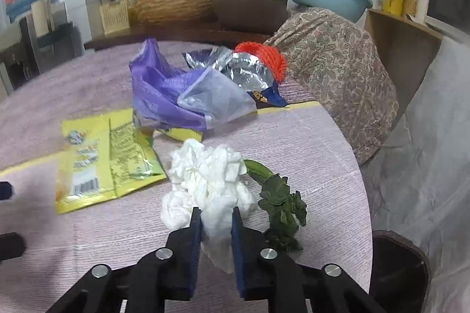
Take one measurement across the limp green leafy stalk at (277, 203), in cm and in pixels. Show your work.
True span ≈ 3.1 cm
Edges: (260, 208), (301, 197)
Span in the image = √((301 − 260)² + (208 − 197)²) = 42 px
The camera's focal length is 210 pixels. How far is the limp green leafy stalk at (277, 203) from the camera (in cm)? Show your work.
Depth = focal length × true span / span in the image = 210 × 3.1 / 42 = 15.5 cm
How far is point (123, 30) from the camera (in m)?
0.784
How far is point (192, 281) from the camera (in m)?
0.068
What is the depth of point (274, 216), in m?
0.139
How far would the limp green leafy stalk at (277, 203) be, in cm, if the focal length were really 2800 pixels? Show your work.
Depth = focal length × true span / span in the image = 2800 × 3.1 / 42 = 206.7 cm
